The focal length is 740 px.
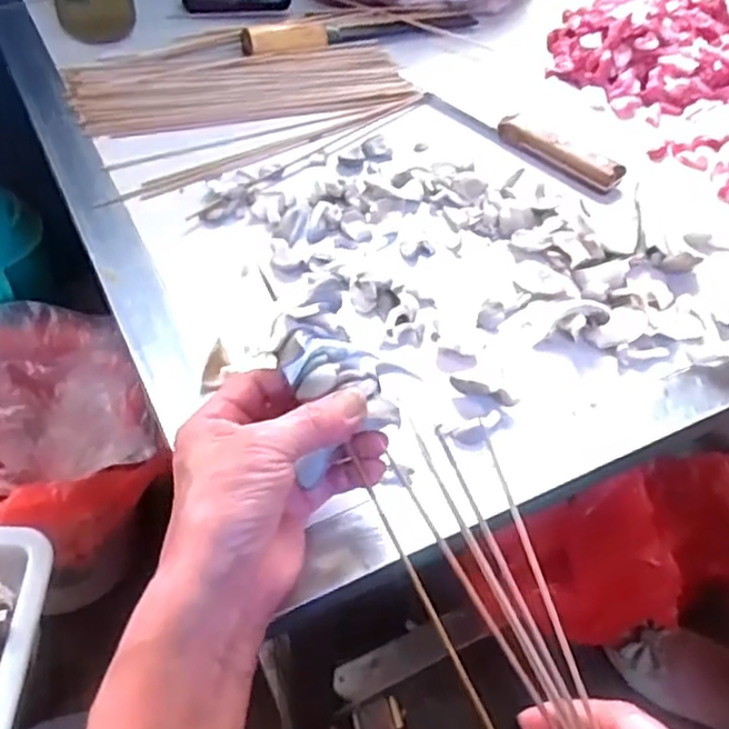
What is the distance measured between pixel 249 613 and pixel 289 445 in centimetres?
7.3

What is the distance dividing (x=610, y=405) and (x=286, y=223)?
0.866ft

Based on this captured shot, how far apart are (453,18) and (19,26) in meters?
0.43

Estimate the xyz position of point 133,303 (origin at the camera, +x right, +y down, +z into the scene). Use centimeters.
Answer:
(-15.5, -4.1, 49.8)

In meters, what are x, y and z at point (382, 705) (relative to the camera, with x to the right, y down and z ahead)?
(0.020, 0.364, 0.790)

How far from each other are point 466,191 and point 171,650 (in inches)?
16.44

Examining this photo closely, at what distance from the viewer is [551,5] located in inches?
33.83

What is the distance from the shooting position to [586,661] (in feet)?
2.85

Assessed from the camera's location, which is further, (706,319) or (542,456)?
(706,319)

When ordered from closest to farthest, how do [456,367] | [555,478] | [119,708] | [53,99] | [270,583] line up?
[119,708] < [270,583] < [555,478] < [456,367] < [53,99]

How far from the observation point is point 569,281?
527 mm

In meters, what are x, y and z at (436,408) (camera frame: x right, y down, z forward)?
(0.044, 0.027, 0.457)

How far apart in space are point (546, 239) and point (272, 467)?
0.32 meters

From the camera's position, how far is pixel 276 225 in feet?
1.81

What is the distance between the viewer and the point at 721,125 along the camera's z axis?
2.108ft

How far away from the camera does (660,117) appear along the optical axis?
2.260 feet

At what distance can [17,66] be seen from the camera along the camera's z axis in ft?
2.23

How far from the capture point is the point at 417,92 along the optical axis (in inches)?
27.16

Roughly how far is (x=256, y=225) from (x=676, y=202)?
1.173 feet

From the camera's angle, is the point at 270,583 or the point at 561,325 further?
the point at 561,325

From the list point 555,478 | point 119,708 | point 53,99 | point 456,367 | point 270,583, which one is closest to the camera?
point 119,708

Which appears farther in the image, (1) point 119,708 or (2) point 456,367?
(2) point 456,367

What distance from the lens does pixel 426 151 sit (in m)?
0.62
